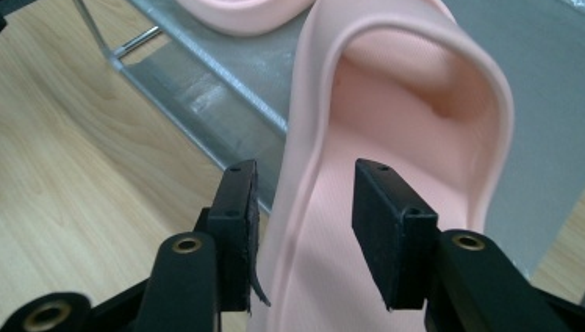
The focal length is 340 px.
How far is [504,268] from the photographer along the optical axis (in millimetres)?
64

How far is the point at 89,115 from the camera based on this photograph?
405 mm

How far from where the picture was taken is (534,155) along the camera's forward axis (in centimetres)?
21.3

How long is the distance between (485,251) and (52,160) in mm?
440

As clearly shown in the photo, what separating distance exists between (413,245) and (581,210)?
1.459 feet

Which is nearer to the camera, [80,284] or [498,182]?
[498,182]

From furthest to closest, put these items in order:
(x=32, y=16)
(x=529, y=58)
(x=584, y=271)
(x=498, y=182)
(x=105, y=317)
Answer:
1. (x=32, y=16)
2. (x=584, y=271)
3. (x=529, y=58)
4. (x=498, y=182)
5. (x=105, y=317)

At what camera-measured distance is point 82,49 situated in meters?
0.445

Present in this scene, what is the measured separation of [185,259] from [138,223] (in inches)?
12.97

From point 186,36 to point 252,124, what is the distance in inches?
7.70

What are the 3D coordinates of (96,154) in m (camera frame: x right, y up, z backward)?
(-0.229, 0.014, -0.385)

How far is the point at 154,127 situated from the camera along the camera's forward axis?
40.5 cm

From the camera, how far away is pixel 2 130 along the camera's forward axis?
386 millimetres

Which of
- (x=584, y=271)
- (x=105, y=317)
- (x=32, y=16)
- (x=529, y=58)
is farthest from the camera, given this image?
(x=32, y=16)

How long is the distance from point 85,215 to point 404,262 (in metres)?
0.374

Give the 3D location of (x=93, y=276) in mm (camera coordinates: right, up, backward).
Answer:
(-199, -110, -330)

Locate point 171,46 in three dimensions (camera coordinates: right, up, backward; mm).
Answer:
(-167, 165, -458)

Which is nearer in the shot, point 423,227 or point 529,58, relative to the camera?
point 423,227

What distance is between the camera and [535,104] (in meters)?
0.230

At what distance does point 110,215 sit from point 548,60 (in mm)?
413

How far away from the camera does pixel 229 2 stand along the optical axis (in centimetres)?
21.2

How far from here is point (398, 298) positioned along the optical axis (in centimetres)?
7.8

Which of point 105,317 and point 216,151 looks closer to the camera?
point 105,317
